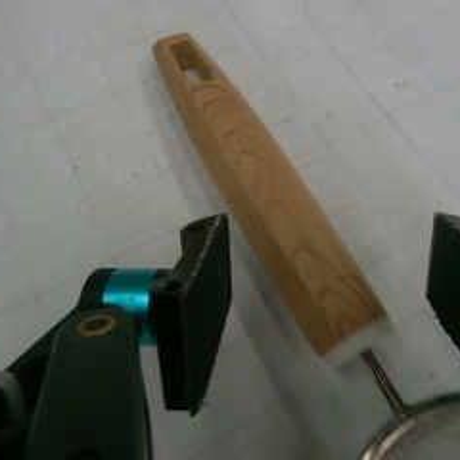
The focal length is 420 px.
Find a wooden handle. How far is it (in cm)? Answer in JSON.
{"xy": [305, 257], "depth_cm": 10.7}
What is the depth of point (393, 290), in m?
0.125
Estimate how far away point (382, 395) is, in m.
0.113
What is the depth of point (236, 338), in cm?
11.7
